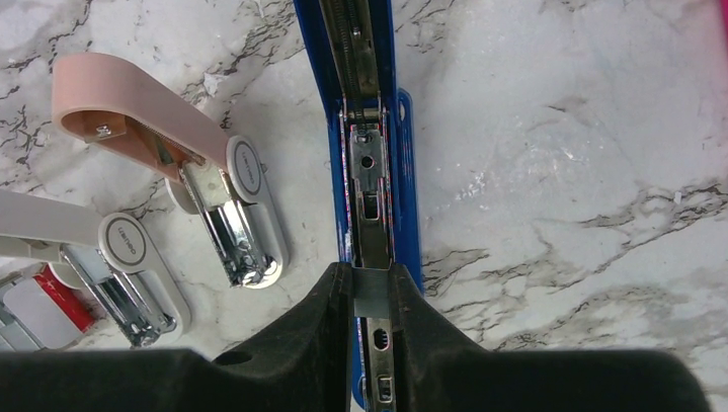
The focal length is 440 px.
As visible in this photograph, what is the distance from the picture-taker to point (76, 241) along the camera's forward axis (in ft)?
0.544

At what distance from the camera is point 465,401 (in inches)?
1.22

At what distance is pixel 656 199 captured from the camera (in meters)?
0.170

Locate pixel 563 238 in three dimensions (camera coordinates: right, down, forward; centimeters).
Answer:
(8.4, 1.4, 18.0)

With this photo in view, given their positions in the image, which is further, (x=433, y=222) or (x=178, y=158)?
(x=433, y=222)

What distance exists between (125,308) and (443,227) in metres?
0.141

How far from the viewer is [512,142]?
0.170 meters

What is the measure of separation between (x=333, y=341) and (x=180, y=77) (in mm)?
133

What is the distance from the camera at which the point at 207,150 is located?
0.147 metres

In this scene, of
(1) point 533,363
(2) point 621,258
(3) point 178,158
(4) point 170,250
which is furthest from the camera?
(4) point 170,250

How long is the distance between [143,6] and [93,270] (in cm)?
10.6

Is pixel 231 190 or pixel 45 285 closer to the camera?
pixel 231 190

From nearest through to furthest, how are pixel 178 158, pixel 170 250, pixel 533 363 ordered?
pixel 533 363, pixel 178 158, pixel 170 250

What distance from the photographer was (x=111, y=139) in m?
0.130

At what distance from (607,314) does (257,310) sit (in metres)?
0.159

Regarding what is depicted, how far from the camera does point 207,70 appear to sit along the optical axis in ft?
0.569

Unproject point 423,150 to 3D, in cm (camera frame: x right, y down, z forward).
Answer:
(2.4, -2.2, 17.4)

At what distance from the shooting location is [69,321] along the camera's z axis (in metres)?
0.200

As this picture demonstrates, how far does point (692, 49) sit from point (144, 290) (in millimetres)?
236

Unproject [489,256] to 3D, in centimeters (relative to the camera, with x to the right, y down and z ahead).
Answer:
(5.4, 2.2, 18.6)

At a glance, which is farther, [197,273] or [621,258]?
[197,273]

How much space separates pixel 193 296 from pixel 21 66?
115mm

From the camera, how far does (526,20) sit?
0.156m
